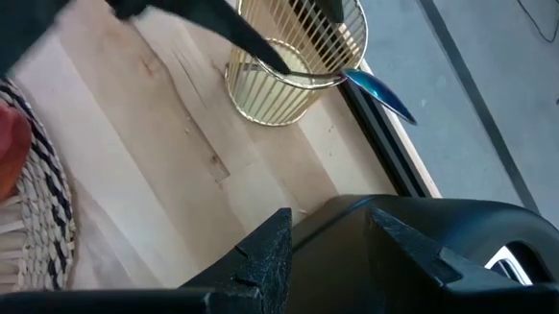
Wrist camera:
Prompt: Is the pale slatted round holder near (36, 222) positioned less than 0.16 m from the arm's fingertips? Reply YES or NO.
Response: NO

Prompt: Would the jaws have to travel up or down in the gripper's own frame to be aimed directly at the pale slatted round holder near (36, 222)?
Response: down

